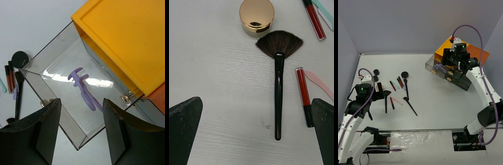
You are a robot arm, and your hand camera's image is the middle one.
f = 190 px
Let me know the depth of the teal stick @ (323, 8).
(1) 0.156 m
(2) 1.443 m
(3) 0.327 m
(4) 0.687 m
3

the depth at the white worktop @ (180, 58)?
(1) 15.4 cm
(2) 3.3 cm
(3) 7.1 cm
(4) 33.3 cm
4

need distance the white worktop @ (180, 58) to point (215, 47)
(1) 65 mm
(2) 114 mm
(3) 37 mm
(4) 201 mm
1

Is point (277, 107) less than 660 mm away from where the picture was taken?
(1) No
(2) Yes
2

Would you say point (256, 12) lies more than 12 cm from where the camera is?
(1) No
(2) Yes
2

